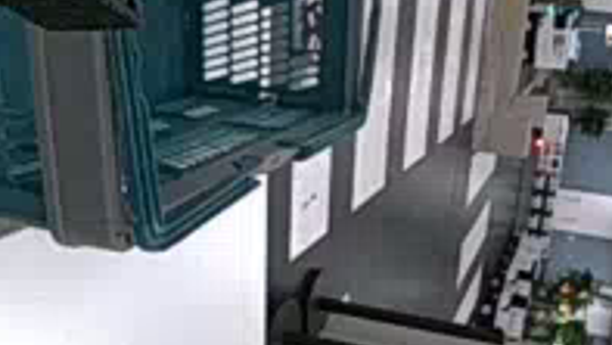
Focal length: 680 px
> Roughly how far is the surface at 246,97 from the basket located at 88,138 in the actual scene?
Somewhere around 312 mm.
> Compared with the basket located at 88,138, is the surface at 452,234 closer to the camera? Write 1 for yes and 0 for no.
0
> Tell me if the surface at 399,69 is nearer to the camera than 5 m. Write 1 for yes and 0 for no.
1
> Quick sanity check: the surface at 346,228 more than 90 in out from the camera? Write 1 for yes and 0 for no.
1
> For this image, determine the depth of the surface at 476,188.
About 7432 mm.
